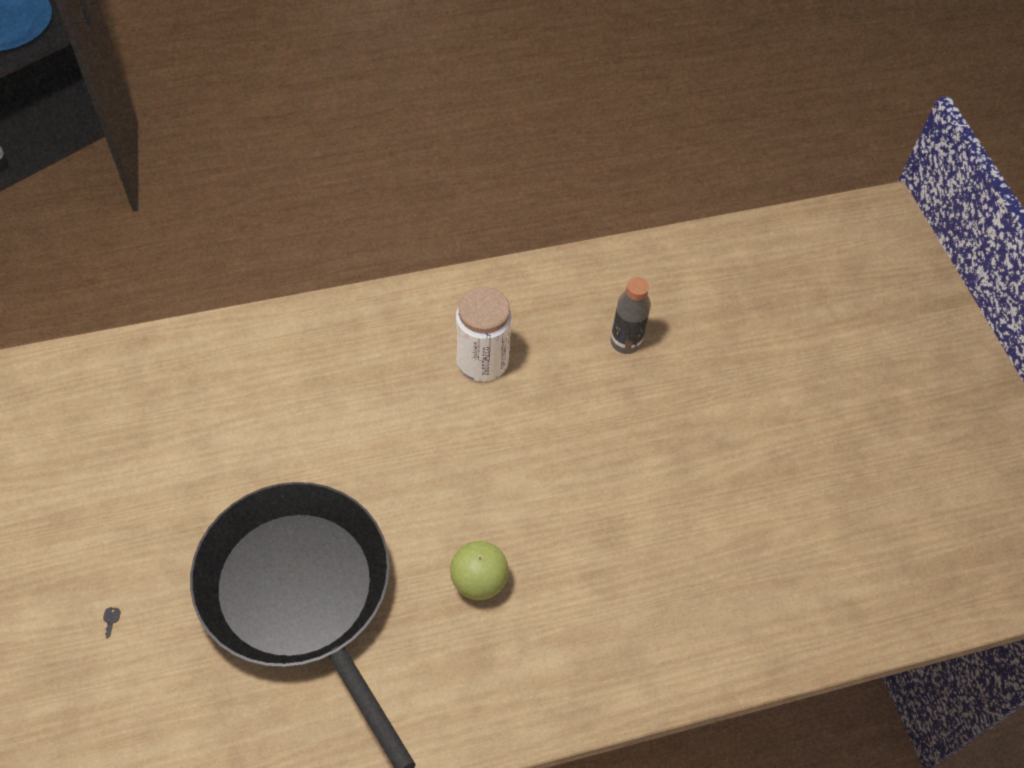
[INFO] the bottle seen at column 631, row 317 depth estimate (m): 1.5
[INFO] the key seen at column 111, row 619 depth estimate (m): 1.4
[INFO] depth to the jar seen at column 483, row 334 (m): 1.5
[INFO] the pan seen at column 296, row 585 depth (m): 1.4
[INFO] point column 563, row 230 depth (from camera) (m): 2.8
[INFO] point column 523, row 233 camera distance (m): 2.8
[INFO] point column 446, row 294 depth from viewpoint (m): 1.7
